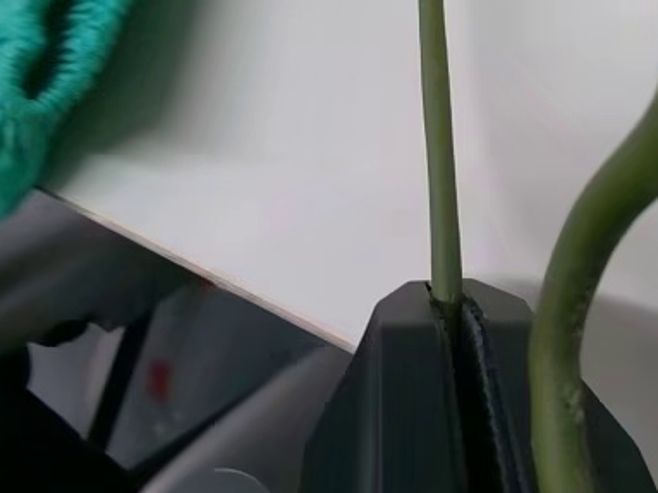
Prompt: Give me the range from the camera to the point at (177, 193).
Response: 14.2 centimeters.

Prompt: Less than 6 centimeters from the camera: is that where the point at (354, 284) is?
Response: No.

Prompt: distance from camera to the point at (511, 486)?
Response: 6.0 centimeters.

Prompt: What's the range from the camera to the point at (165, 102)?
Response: 14.1 centimeters.

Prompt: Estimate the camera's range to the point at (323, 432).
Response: 6.6 centimeters.

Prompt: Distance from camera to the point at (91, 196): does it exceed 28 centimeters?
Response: No.

